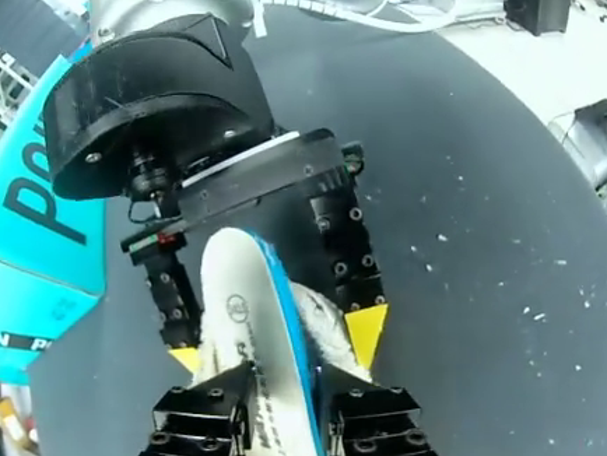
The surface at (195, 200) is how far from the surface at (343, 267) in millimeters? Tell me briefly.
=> ~69 millimetres
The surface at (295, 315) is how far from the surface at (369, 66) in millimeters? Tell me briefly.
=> ~236 millimetres
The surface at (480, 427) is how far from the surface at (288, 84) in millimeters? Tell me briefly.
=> ~306 millimetres
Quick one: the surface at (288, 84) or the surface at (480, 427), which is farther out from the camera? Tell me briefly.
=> The surface at (288, 84), I'd say.
